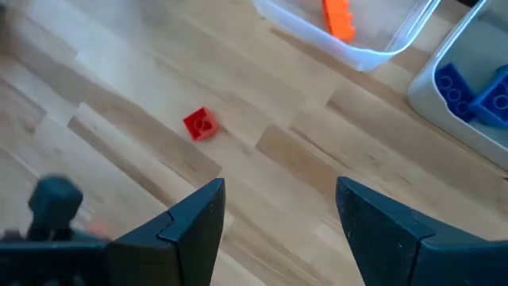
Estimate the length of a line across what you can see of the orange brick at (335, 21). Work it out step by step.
True size: about 2.9 cm
Endpoints: (326, 23), (352, 18)
Size in pixels = sqrt((352 - 326)^2 + (23 - 18)^2) = 26 px
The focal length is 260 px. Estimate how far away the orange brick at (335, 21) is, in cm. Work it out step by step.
Depth = focal length * true size / size in pixels = 260 * 2.9 / 26 = 29.0 cm
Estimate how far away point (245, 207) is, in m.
0.329
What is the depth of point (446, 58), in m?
0.296
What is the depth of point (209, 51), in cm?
34.7
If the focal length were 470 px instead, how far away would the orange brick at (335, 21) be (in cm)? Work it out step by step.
Depth = focal length * true size / size in pixels = 470 * 2.9 / 26 = 52.4 cm
